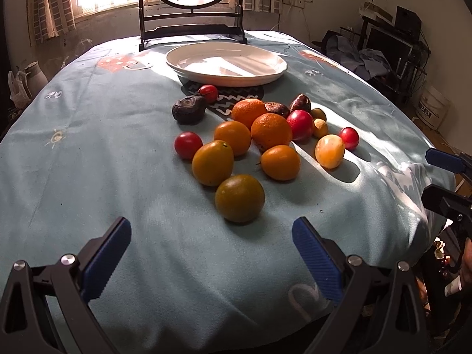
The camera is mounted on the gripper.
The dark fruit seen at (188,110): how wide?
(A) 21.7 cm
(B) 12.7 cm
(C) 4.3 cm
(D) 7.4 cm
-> (C) 4.3 cm
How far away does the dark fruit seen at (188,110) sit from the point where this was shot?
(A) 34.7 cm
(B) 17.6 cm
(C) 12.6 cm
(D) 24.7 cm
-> (D) 24.7 cm
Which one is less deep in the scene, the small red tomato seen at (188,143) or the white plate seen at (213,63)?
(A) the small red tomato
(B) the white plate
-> (A) the small red tomato
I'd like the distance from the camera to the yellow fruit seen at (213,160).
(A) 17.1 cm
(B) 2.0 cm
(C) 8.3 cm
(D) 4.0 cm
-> (A) 17.1 cm
